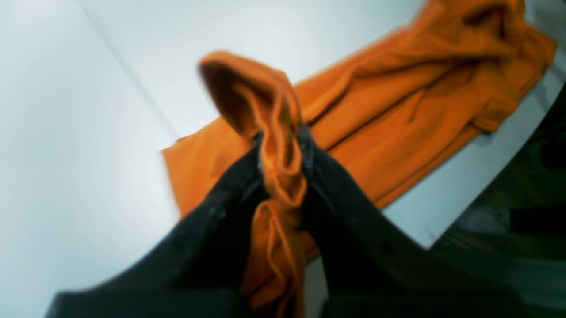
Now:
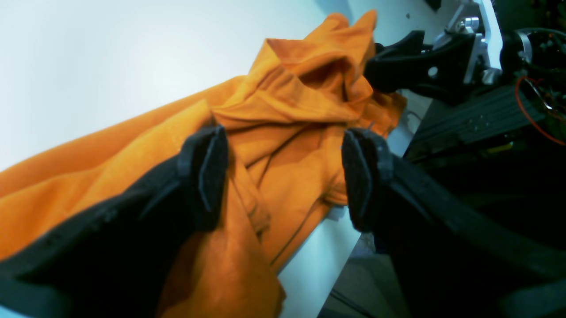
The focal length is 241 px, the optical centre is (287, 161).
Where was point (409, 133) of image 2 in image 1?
[564, 81]
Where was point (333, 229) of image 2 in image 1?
[470, 160]
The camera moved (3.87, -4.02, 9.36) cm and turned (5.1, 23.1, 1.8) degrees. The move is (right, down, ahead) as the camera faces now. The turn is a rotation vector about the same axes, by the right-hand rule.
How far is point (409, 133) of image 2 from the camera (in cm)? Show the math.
Same point in image 1: (564, 81)
Lens distortion: too large to triangulate
Depth ≈ 32.5 cm
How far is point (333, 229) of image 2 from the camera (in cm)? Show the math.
Same point in image 1: (470, 160)
Lens distortion: small
With the camera's turn undone = (470, 160) rotated by (-5.1, -23.1, -1.8) degrees = (348, 177)
Shift in y = 177 − 229 = -52 px
Pixels from centre = 177 − 161 = 16 px
Depth = (focal length × move down − pixels from centre × move ahead) / shift = (241 × (-4.02) − 16 × 9.36) / (-52) = (-968.82 − 149.76) / (-52) = -1118.58 / (-52) = 21.5 cm
